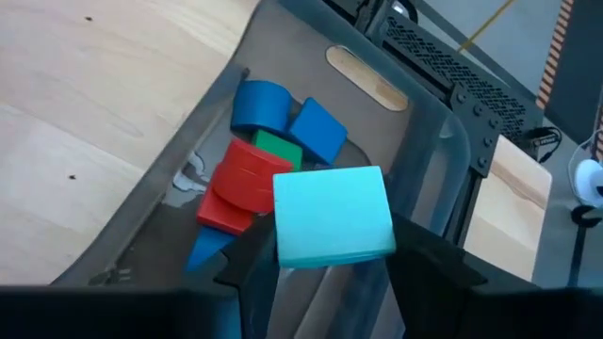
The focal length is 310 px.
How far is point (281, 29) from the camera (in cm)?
23.0
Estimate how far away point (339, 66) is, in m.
0.24
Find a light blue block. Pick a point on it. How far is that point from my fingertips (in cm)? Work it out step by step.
Where the fingertips would meet: pixel (333, 223), depth ~ 10.9 cm
Light blue block: pixel (334, 216), depth ~ 9.2 cm
Ahead = object depth - fingertip depth = 9.2 - 10.9 = -1.7 cm
Right of the fingertips ~ -0.1 cm
Down from the fingertips ~ -0.5 cm
Total distance = sqrt(ahead**2 + right**2 + down**2) = sqrt((-1.7)**2 + (-0.1)**2 + (-0.5)**2) = 1.8 cm
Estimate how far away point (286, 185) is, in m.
0.10
